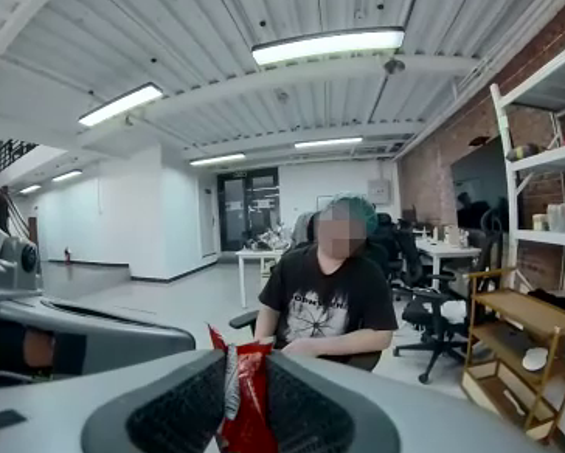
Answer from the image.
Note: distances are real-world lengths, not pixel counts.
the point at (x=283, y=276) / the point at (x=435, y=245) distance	2.71 m
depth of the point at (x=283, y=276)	1.00 m
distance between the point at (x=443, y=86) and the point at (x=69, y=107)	5.18 m
